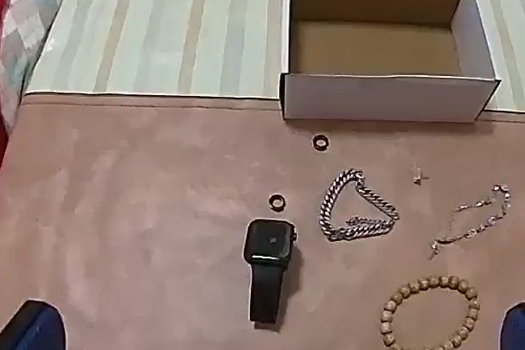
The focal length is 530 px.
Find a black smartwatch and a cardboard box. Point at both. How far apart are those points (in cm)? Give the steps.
Black smartwatch: pixel (268, 244), depth ≈ 37.3 cm
Cardboard box: pixel (374, 45), depth ≈ 51.1 cm
Gap across the image ≈ 19.8 cm
Depth gap = 51.1 - 37.3 = 13.8 cm
Total distance = √(gap across the image² + depth gap²) = √(19.8² + 13.8²) = 24.1 cm
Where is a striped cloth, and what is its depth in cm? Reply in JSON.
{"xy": [191, 22], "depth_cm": 52.5}
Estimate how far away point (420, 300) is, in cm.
39.9
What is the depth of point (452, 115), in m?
0.459
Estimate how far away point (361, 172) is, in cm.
45.0
